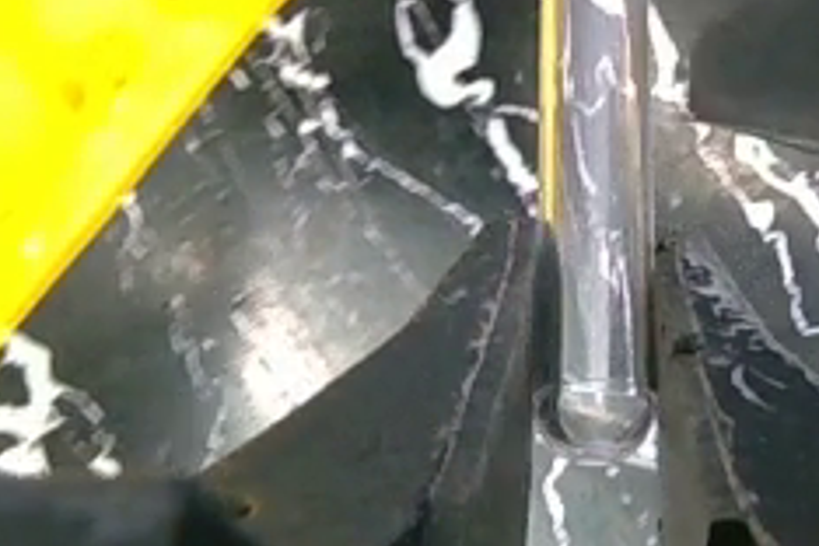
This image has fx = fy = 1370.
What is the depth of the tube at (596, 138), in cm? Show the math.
Actual size ≈ 1.2 cm
Endpoints: (540, 138), (649, 138)
Size in the image = 649 - 540 = 109 px
Distance = focal length * actual size / size in the image = 1370 * 1.2 / 109 = 15.1 cm
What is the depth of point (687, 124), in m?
0.36
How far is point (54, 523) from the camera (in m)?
0.03
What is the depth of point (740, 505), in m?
0.07
